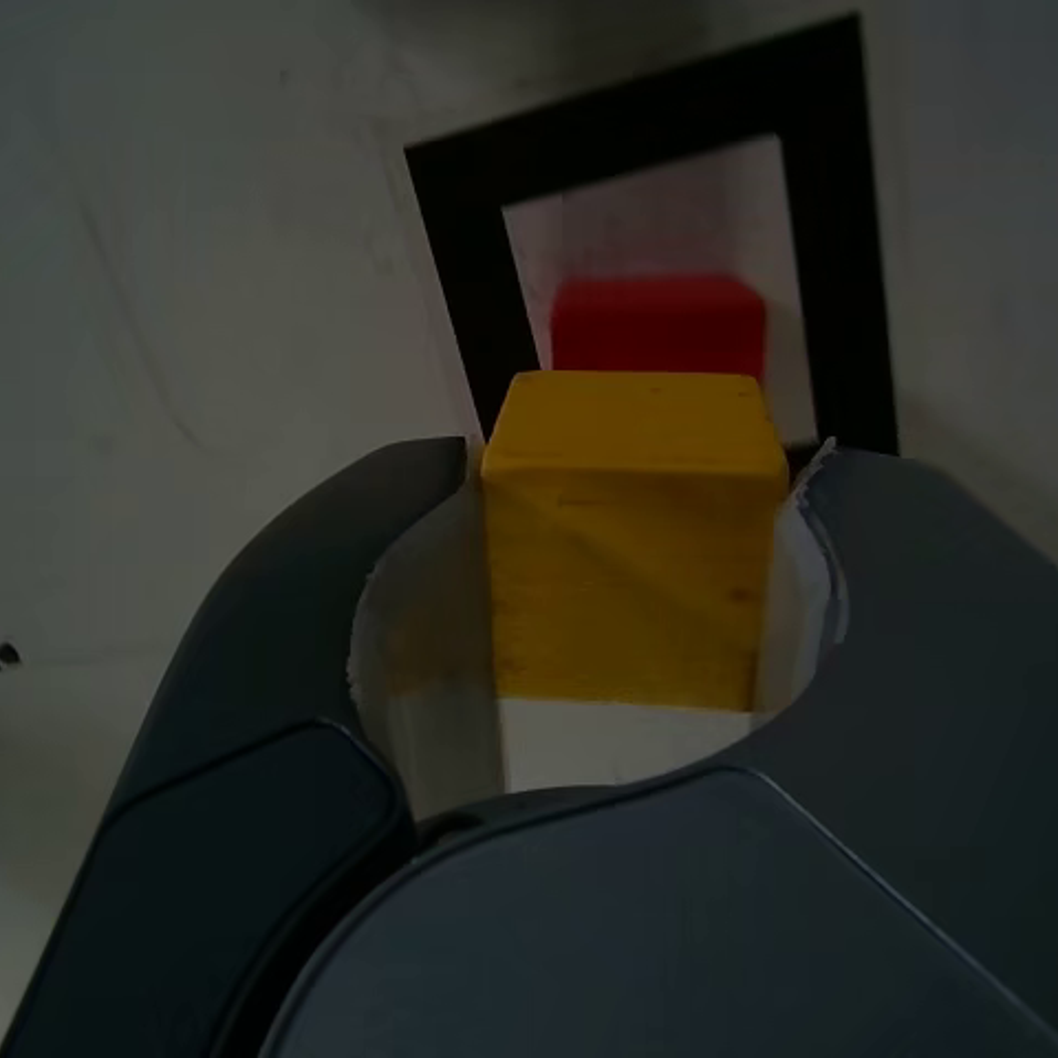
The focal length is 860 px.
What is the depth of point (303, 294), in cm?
20.8
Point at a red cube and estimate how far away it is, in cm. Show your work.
Location: (660, 322)
Edge pixels: (552, 315), (765, 331)
Apparent span = sqrt((765 - 552)^2 + (331 - 315)^2) = 214 px
Real span: about 4.9 cm
Distance from the camera = focal length * real span / apparent span = 860 * 4.9 / 214 = 19.7 cm
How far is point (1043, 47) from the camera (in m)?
0.169
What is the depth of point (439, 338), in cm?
20.8
